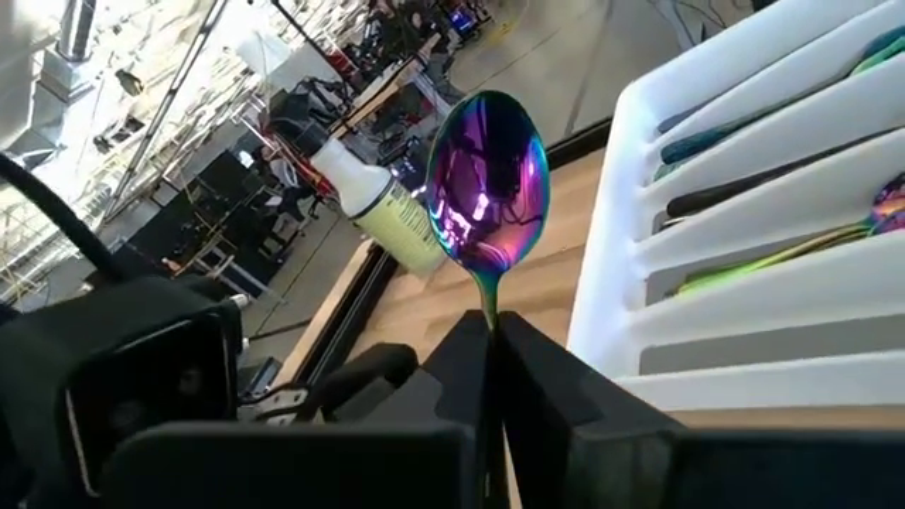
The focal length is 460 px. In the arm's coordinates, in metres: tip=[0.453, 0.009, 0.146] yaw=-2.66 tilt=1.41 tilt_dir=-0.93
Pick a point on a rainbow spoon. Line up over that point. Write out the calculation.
Rainbow spoon: pixel (487, 184)
Spot straight below the gripper: below the image
Error right in the image ≈ 0.019 m
Error up in the image ≈ 0.016 m
Image right, in the arm's axes = (cos(yaw), sin(yaw)) = (cos(-2.66), sin(-2.66)) = (-0.886, -0.463)
Image up, in the arm's axes = (-sin(yaw), cos(yaw)) = (0.463, -0.886)
Move = error right * image right + error up * image up = 0.019 * (-0.886, -0.463) + 0.016 * (0.463, -0.886) = (-0.009, -0.023) m
New position = tip + move = (0.453, 0.009) + (-0.009, -0.023) = (0.444, -0.014) m
Length of the move = sqrt((-0.009)^2 + (-0.023)^2) = 0.025 m
Lined up to begin with (within 0.02 m)? 0.025 >= 0.02, so no
